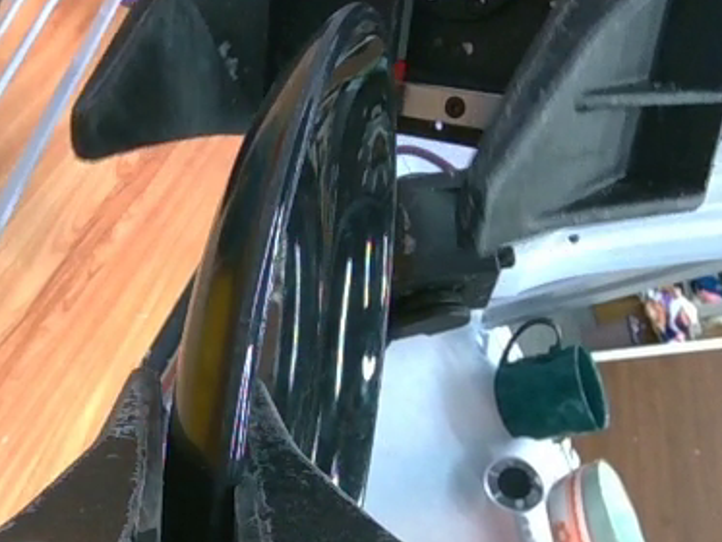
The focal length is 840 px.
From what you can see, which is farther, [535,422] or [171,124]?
[535,422]

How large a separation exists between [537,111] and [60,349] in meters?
0.300

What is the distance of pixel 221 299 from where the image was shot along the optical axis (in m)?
0.099

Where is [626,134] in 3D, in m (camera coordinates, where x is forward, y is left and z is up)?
(0.191, -0.055, 0.029)

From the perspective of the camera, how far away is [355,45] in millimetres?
157

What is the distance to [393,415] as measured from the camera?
662mm

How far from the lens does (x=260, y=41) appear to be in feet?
0.772

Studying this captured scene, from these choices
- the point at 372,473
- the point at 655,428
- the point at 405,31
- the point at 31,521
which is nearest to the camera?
the point at 31,521

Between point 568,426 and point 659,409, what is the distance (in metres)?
2.669

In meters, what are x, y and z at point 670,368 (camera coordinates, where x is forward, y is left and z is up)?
(3.409, -1.144, -0.373)

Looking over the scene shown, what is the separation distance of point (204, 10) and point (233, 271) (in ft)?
0.424

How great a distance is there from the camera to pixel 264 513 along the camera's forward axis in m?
0.083

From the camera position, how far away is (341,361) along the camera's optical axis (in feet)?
0.636

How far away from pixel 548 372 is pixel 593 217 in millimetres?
687

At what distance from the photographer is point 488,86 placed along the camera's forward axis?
23.1 cm

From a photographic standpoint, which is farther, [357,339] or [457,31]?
[457,31]

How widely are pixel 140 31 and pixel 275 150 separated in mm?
93

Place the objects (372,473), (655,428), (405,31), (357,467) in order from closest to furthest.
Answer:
(357,467) < (405,31) < (372,473) < (655,428)

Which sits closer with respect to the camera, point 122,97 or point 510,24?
point 122,97

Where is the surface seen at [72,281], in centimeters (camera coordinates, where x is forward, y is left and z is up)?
(40.3, 14.5, -0.5)

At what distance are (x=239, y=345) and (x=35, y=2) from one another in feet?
1.334

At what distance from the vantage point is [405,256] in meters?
0.483

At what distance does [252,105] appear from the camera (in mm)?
240
